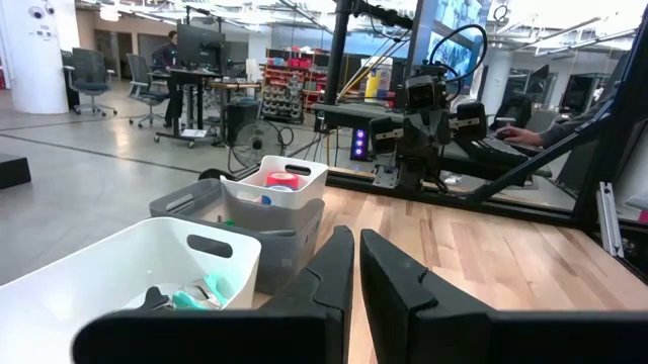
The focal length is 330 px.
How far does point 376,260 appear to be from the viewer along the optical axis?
0.272 feet

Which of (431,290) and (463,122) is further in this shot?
(463,122)

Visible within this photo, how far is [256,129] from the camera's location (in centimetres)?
361.5

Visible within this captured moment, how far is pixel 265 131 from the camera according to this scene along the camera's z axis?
3.69 metres

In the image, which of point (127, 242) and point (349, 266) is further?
point (127, 242)

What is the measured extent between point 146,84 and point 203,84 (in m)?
1.11

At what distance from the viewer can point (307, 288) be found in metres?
0.07

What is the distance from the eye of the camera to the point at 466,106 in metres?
0.55

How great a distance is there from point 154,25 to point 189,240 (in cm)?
543.3

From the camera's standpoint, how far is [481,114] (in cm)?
54.4

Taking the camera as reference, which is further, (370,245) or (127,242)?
(127,242)

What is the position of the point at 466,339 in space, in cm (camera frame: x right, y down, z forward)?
(1.8, 1.9, 4.1)

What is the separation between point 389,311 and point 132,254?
1.226 ft

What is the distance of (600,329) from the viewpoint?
0.04m

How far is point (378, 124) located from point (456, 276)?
282mm

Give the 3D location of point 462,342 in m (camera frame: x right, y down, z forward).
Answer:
(0.017, 0.020, 0.042)

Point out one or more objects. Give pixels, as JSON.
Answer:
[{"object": "red roll", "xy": [281, 181]}]

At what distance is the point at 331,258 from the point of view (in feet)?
0.27
